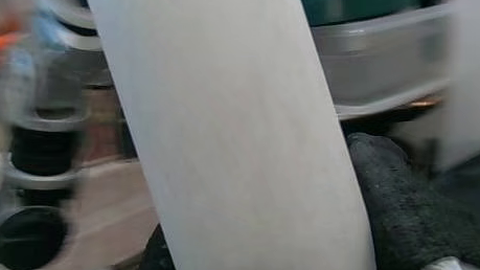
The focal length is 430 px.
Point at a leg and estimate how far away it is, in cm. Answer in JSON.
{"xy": [227, 140], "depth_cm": 5.8}
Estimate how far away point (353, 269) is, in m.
0.063
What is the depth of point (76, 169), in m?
0.394
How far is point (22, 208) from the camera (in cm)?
37.7
